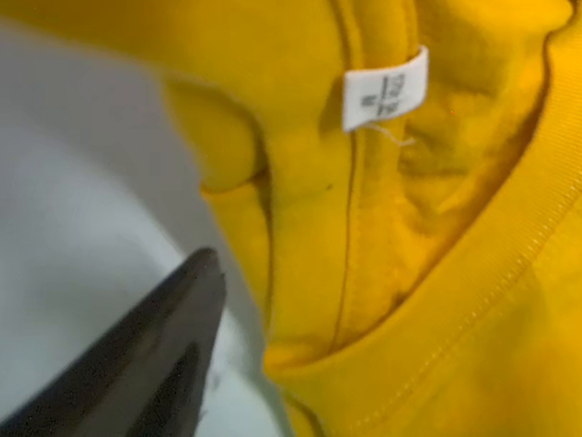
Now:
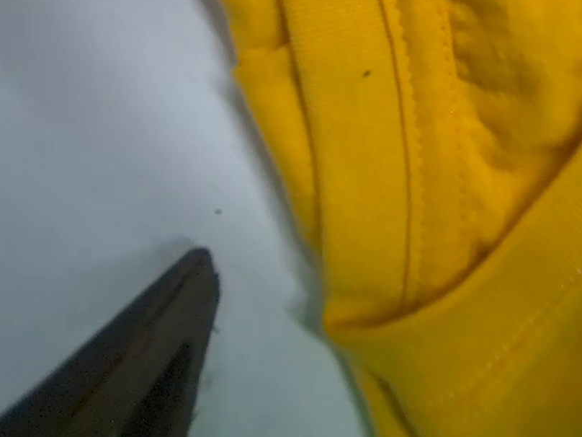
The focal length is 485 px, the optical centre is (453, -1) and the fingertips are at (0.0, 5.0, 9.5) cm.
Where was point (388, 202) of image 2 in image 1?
[330, 269]
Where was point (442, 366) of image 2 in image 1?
[361, 394]
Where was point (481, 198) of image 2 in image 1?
[402, 258]
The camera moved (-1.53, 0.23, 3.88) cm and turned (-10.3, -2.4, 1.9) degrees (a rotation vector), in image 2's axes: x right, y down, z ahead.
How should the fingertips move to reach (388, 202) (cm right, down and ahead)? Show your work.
Same point in image 1: (330, 269)
Lens distortion: small, but non-square pixels can throw off triangulation
Depth ≈ 9.5 cm
Right of the camera ≈ -1.3 cm
Down from the camera ≈ 3.7 cm
From the fingertips = (right, down, depth) - fingertips = (-1.3, 3.7, 9.5) - (0.0, 5.0, 9.5) = (-1.3, -1.3, 0.0) cm
If I closed now, would that point be between the fingertips? maybe
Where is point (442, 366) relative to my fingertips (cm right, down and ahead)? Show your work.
Same point in image 1: (361, 394)
Lens distortion: small
With the camera's turn undone = (361, 394) rotated by (10.3, 2.4, -1.9) degrees = (401, 267)
Parallax in y = 267 - 366 = -99 px
Pixels from centre = 267 - (-1) = 268 px
Depth = (focal length × move down - pixels from centre × move ahead) / parallax = (485 × 0.23 - 268 × 3.88) / (-99) = (111.55 - 1039.84) / (-99) = -928.29 / (-99) = 9.4 cm
Right of the camera ≈ -0.2 cm
Down from the camera ≈ 6.6 cm
From the fingertips = (right, down, depth) - fingertips = (-0.2, 6.6, 9.4) - (0.0, 5.0, 9.5) = (-0.2, 1.6, -0.1) cm
If I closed now, would that point be between the fingertips? maybe
